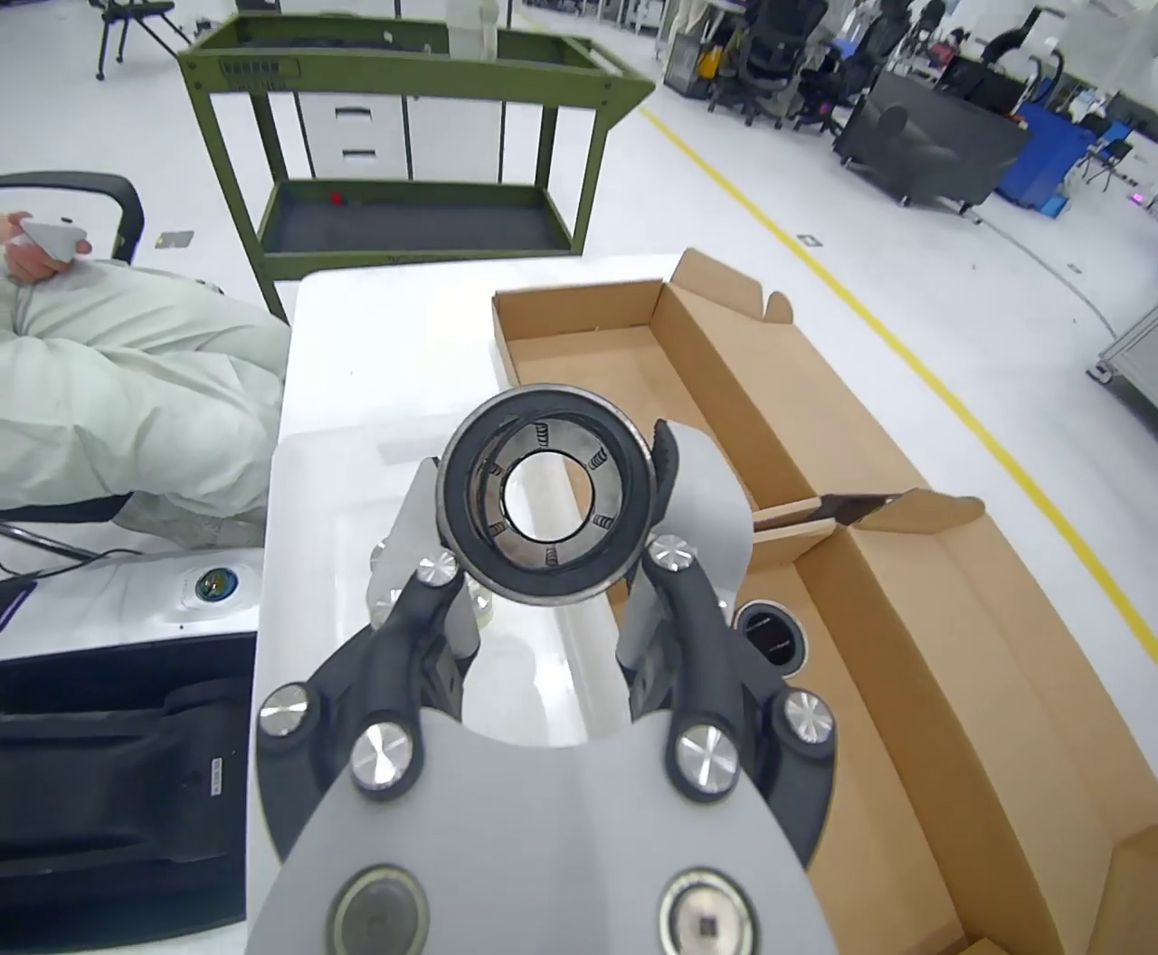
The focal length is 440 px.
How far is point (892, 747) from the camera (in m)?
0.30
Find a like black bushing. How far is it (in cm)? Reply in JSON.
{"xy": [767, 637], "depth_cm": 29.9}
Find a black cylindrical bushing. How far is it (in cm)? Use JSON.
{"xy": [547, 494], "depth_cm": 35.5}
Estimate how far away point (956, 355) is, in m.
1.79
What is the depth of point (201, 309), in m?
0.57
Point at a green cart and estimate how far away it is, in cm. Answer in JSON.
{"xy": [422, 78], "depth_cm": 63.0}
